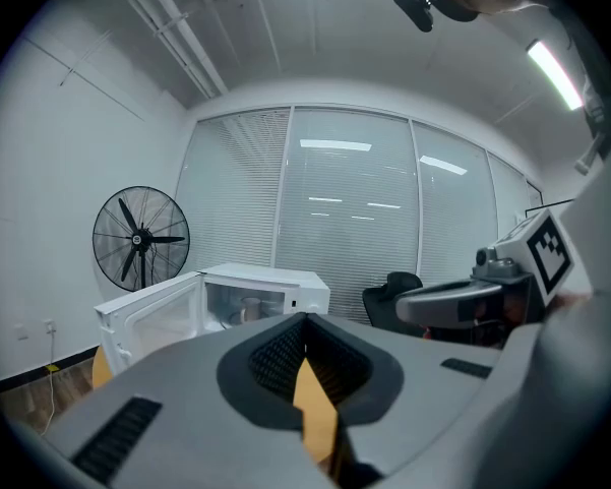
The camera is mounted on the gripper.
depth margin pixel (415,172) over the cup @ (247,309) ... 53.5 centimeters
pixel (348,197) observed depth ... 108.1 centimeters
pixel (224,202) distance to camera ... 114.7 centimeters
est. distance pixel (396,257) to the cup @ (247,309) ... 104.6 centimeters
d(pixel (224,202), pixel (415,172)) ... 160.6 centimeters
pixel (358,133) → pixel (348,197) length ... 60.3 centimeters
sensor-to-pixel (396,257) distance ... 104.6 centimeters
